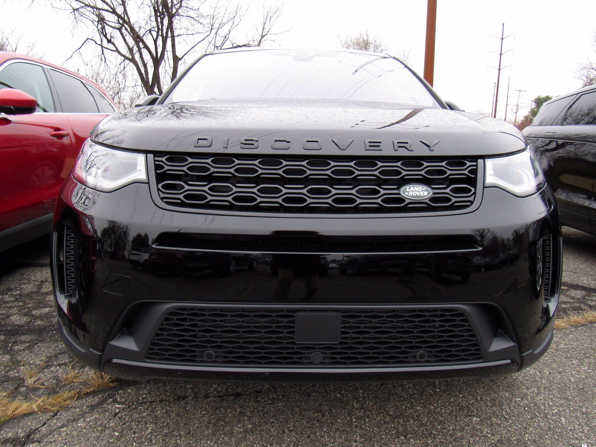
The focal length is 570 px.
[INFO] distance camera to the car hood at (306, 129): 2.153 m
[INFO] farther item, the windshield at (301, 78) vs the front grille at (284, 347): the windshield
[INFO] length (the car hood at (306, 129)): 1.640 m
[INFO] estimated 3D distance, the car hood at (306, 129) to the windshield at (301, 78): 1.293 m
